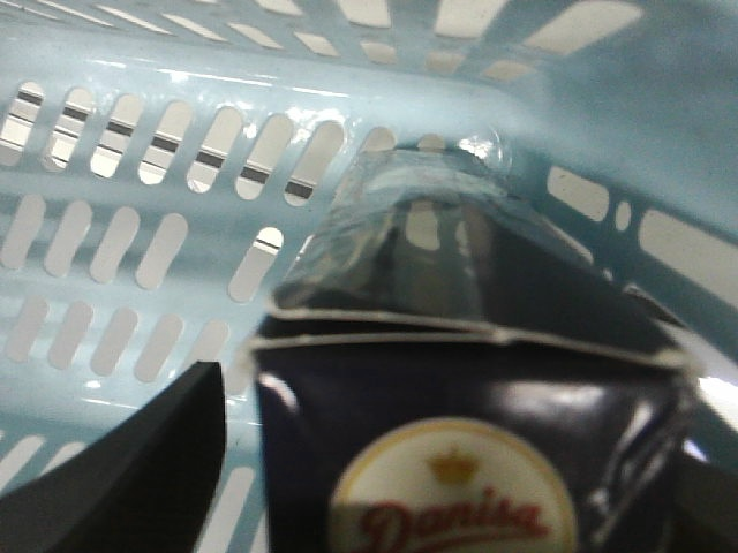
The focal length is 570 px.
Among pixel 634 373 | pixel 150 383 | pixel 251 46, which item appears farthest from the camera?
pixel 150 383

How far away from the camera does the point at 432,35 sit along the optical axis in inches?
5.45

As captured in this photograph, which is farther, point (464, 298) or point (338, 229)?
point (338, 229)

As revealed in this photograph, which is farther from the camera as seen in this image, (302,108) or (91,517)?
(302,108)

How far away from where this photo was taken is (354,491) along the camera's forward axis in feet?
0.204

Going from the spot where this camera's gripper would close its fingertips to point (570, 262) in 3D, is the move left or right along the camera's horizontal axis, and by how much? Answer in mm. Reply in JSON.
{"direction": "right", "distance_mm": 29}

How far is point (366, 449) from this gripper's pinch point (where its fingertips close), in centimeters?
6.0

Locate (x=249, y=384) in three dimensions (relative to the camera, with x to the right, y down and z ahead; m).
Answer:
(-0.047, 0.050, 0.225)

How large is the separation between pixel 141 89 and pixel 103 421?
0.430 feet

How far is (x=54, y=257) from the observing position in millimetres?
219

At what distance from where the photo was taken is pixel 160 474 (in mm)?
81

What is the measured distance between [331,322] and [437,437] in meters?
0.017

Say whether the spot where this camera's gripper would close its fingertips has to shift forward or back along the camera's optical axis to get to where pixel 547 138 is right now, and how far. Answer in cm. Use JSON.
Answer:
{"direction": "forward", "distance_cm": 5.7}

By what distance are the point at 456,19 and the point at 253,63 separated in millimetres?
95

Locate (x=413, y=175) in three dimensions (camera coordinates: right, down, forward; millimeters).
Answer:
(11, -19, 132)

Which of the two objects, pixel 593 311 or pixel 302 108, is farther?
pixel 302 108

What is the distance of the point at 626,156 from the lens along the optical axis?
0.413ft

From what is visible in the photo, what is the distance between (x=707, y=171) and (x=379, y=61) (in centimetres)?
10.8

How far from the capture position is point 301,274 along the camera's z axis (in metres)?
0.079

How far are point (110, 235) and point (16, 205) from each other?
3.8 cm

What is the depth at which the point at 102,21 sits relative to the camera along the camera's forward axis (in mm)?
184

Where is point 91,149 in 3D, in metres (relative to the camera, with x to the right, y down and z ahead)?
(-0.101, -0.040, 0.210)

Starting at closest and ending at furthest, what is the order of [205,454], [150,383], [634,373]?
1. [634,373]
2. [205,454]
3. [150,383]

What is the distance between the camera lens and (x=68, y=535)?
0.199ft

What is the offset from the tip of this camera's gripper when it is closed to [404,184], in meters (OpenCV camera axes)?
(0.008, -0.046, 0.002)

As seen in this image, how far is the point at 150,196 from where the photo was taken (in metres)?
0.212
